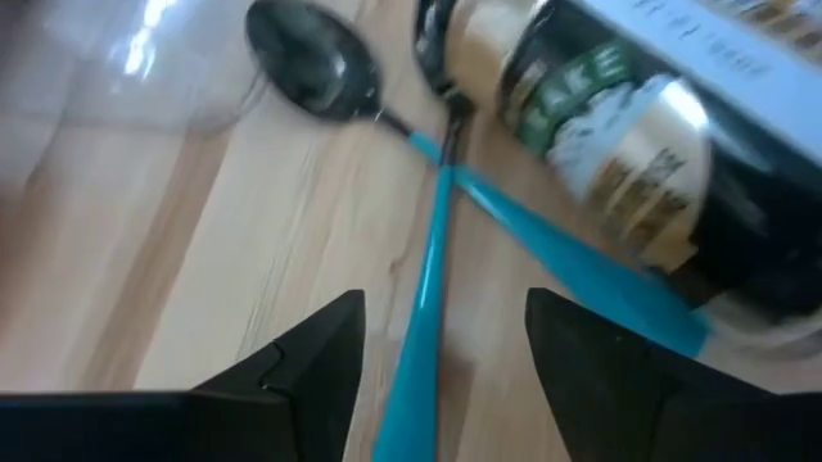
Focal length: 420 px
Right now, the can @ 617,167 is 52 mm from the gripper tips.
